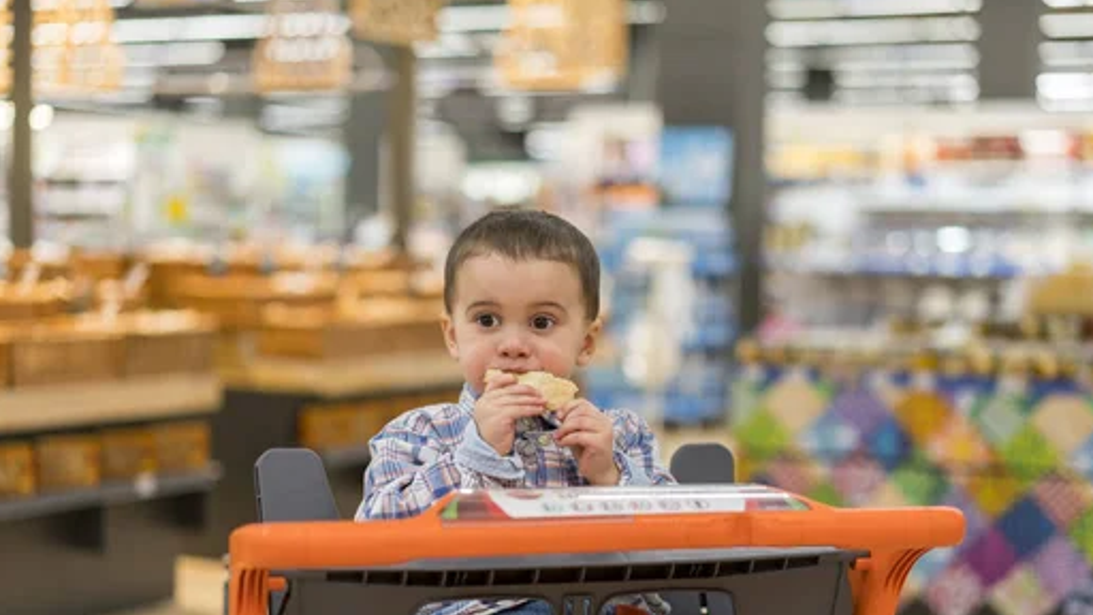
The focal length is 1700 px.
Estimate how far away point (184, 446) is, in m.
6.055
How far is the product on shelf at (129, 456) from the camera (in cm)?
582.0
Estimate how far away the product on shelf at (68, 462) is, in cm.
555.9
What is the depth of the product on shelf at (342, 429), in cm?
690.2
